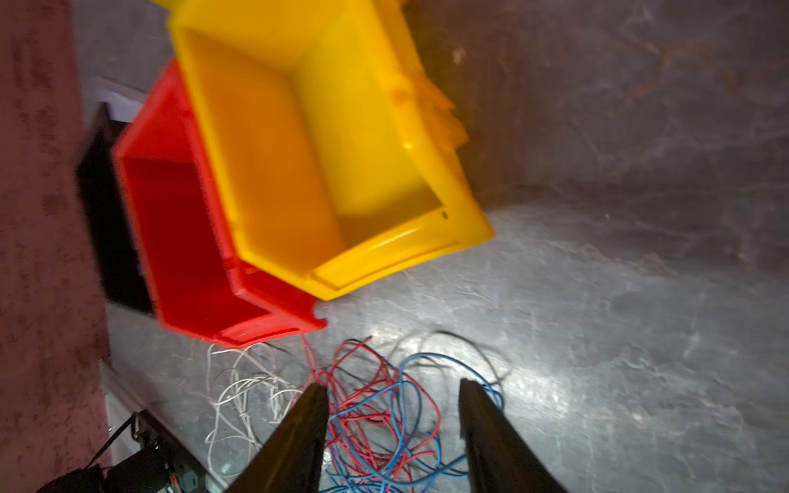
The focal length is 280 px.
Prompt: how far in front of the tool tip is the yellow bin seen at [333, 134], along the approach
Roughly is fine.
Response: The yellow bin seen at [333, 134] is 15cm ahead.

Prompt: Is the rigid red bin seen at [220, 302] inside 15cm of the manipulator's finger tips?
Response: No.

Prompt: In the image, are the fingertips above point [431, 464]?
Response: Yes.

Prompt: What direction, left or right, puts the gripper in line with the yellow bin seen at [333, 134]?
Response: I'm going with left.

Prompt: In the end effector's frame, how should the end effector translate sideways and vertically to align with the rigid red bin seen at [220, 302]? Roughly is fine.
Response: Move the gripper 15cm to the left and 7cm down.

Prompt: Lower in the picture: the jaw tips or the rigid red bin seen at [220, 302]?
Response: In the picture, the jaw tips appear lower than the rigid red bin seen at [220, 302].

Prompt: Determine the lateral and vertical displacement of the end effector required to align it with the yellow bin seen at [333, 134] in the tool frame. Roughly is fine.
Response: To center the yellow bin seen at [333, 134] on the tool axis, the gripper moves 4cm to the left and 6cm up.

